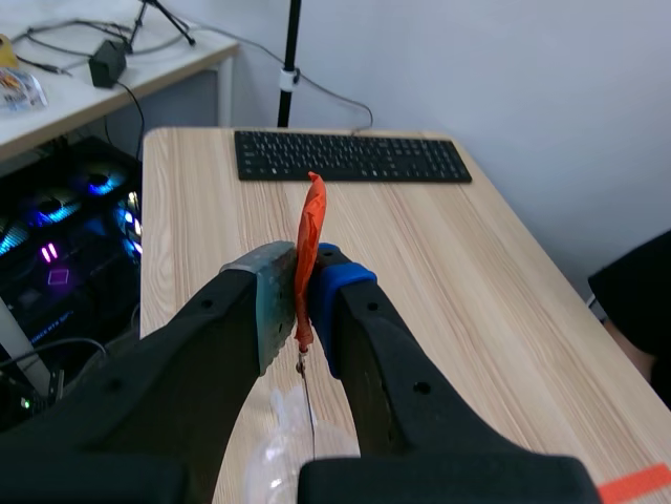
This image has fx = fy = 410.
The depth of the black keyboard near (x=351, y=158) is 27.5in.
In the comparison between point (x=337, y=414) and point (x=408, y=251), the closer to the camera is point (x=337, y=414).
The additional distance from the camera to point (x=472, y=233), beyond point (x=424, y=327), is 5.5in.
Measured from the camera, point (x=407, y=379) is 2.7in away.
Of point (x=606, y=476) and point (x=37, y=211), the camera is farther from point (x=37, y=211).
